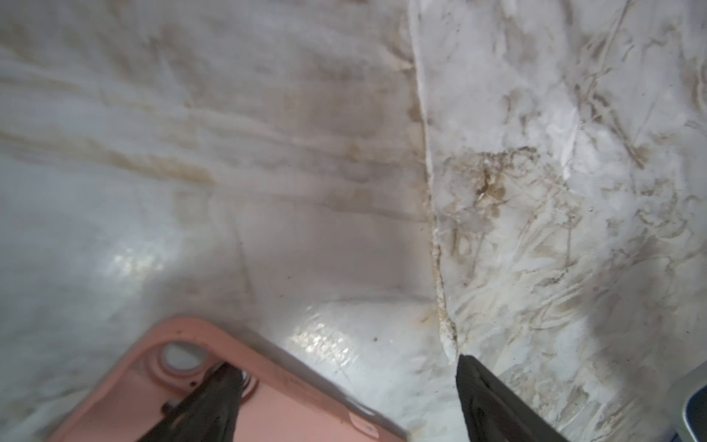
Query: what's the gap in depth from pixel (135, 84) to pixel (637, 258)
Use cm.
Result: around 12.1 centimeters
Query: Compared with pixel (208, 307), is pixel (388, 252) farther from the camera? True or false?
Result: true
Query: I want to know how far pixel (208, 307) is from pixel (135, 84). Use cm.
Result: around 6.6 centimeters
Query: What's the depth to pixel (340, 196)? Use cm.
Result: around 9.5 centimeters
Query: Okay, how far behind pixel (467, 39) does pixel (616, 301) sit? Use cm.
Result: around 9.3 centimeters
Query: What's the as-the-crow-flies distance from pixel (637, 258) to pixel (616, 301)? Use cm.
Result: around 3.4 centimeters
Query: How far is pixel (340, 196) away from pixel (467, 39)? Use cm.
Result: around 7.8 centimeters
